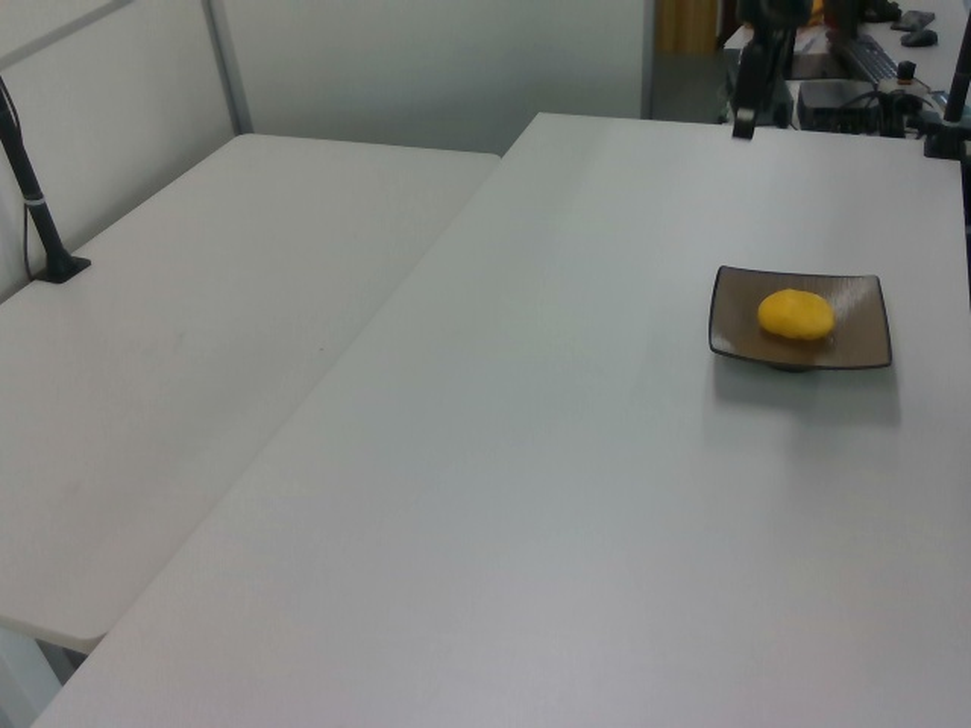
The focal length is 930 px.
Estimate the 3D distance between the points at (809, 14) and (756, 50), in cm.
7.2
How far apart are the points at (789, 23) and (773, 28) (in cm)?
1.6
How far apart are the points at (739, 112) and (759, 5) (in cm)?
10.7
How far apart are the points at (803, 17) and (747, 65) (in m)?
0.07
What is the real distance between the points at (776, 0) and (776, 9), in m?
0.009
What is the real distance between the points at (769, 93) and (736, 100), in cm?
12.3
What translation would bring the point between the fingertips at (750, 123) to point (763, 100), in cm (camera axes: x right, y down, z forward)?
2.2, -3.2, 2.3
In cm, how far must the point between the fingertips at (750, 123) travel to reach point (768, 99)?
4.7
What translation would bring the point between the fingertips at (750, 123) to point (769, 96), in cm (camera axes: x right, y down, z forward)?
2.7, -3.6, 1.7
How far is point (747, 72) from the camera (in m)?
0.94
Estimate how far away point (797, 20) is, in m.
0.93
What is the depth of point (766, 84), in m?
0.96
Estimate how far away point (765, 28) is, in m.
0.94
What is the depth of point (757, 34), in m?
0.94
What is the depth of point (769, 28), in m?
0.93
